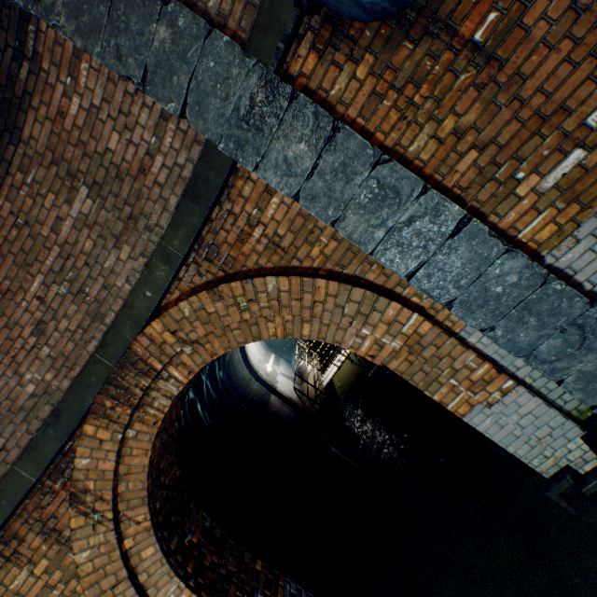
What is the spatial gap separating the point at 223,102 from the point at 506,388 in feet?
11.2

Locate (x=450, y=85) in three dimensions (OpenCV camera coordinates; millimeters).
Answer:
(1045, -1470, 2059)

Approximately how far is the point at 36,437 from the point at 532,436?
490cm

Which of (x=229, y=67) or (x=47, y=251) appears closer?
(x=229, y=67)

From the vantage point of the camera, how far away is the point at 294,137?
2.28 m

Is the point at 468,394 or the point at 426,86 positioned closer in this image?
the point at 426,86

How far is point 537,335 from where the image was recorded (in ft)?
7.91

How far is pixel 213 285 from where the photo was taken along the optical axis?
118 inches

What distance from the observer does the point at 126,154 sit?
2799 millimetres

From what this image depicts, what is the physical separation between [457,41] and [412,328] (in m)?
2.07

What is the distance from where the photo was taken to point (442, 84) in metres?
2.07

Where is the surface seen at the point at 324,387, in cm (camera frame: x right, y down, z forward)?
(92, 318, 1066)

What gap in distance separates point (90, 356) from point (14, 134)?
90.8 inches

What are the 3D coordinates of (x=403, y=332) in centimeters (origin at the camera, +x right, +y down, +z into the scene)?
(95, 31, 270)

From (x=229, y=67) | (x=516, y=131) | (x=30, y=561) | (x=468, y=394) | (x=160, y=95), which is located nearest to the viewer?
(x=516, y=131)

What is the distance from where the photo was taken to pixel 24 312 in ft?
10.4

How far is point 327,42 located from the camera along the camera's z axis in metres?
2.15

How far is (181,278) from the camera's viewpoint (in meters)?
3.03

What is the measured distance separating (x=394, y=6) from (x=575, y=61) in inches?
46.7

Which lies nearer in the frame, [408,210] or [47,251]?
[408,210]

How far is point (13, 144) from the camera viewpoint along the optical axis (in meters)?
2.94

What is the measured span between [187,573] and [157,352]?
253cm

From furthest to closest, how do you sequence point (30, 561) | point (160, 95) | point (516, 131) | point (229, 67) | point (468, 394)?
point (30, 561)
point (468, 394)
point (160, 95)
point (229, 67)
point (516, 131)
